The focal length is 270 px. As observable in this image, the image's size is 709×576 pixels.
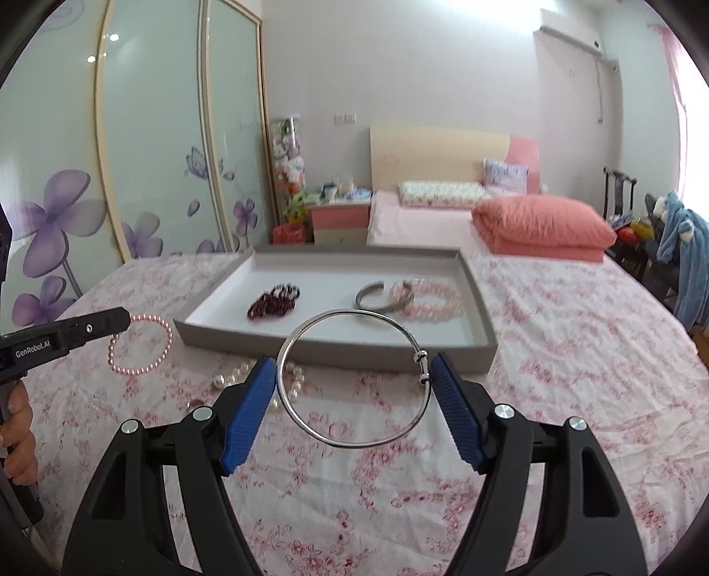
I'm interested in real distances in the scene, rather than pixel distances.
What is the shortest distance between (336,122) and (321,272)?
2.035 m

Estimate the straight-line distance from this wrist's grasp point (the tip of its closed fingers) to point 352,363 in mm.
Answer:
100

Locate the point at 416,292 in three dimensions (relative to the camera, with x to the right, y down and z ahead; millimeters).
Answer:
(77, 6, 334)

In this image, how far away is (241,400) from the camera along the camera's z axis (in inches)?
3.15

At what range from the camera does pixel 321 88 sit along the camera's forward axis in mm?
1791

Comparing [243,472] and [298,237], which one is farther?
[298,237]

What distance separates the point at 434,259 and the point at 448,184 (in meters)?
1.815

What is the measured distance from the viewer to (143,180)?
0.871 meters

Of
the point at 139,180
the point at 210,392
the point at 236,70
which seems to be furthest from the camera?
the point at 236,70

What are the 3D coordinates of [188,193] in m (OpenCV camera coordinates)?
(-0.886, -0.505, 1.210)

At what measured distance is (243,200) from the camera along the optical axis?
1.770 m

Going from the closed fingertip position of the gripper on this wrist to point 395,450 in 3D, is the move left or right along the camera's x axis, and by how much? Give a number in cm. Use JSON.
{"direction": "right", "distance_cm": 2.8}

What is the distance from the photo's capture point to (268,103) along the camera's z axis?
187.1 cm

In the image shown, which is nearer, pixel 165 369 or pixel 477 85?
pixel 165 369

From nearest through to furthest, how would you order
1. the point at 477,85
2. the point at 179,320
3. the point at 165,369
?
the point at 165,369 → the point at 179,320 → the point at 477,85

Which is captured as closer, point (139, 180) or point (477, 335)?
point (477, 335)

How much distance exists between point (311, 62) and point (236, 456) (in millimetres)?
2508

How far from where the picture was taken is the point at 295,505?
129mm

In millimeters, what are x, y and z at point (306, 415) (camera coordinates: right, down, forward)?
(-37, 99, 194)

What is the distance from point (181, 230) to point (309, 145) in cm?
134.5

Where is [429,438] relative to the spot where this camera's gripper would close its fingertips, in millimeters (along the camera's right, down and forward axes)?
(53, 71, 40)

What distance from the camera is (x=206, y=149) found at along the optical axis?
129.3cm

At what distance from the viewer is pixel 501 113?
1701mm

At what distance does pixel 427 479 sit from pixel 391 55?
2.467m

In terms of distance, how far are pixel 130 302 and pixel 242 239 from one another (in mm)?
1540

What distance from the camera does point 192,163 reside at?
1202 millimetres

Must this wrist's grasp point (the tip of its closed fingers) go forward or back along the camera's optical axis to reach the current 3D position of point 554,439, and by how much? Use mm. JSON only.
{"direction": "back", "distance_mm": 72}
